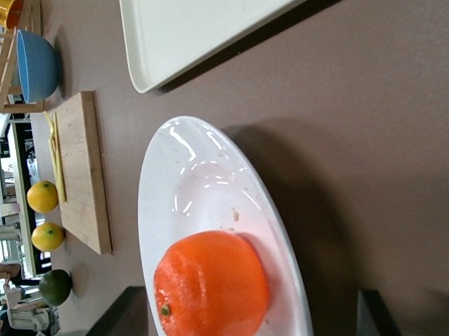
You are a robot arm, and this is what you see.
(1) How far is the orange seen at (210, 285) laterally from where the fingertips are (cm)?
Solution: left: 2.7
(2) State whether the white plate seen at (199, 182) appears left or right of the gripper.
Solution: left
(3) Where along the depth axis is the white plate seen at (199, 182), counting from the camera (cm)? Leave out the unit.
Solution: 28.3
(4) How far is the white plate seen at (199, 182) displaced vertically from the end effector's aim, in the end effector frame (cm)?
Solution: up: 2.8
